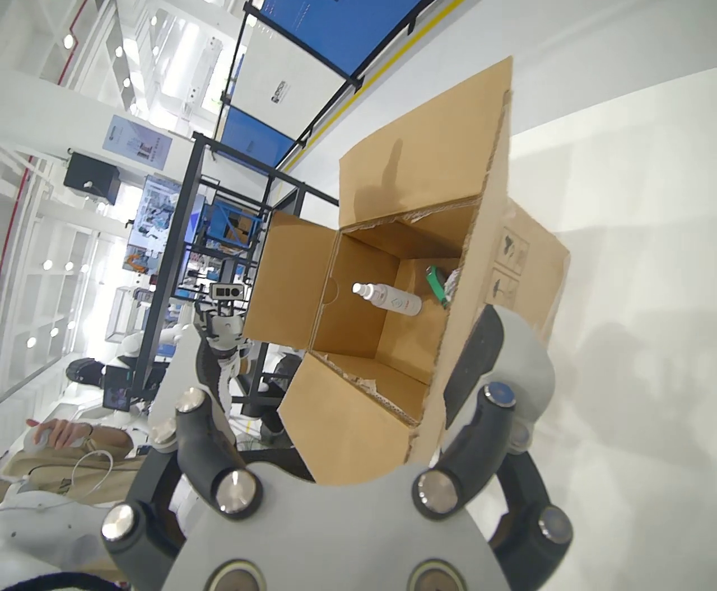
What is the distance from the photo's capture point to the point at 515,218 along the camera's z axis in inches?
9.48

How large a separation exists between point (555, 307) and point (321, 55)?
3027 mm

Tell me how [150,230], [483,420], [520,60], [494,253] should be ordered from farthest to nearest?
[150,230] → [520,60] → [494,253] → [483,420]

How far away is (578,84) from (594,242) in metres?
1.08

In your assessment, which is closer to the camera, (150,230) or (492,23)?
(492,23)

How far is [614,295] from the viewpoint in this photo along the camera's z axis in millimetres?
268

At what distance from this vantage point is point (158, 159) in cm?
294.9

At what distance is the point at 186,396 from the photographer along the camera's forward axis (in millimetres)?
79

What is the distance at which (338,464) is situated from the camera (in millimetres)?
317

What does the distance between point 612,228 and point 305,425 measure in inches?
18.11

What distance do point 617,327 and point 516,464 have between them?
0.978 ft

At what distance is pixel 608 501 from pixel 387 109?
240.5 centimetres

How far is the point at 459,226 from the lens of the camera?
32.2 cm

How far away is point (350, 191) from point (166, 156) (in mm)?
3599

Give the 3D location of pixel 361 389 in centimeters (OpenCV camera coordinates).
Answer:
(1.7, 11.3, 34.2)

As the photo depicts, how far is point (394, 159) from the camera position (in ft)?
1.12

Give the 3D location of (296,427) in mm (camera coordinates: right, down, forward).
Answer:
(-78, 195, 416)

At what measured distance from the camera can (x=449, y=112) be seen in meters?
0.27

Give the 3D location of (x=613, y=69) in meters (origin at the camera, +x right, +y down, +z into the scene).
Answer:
(0.904, -0.792, 0.766)

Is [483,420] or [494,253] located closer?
[483,420]

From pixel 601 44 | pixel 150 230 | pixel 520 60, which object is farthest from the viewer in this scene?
pixel 150 230

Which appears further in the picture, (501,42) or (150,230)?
(150,230)

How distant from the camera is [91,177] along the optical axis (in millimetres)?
2802
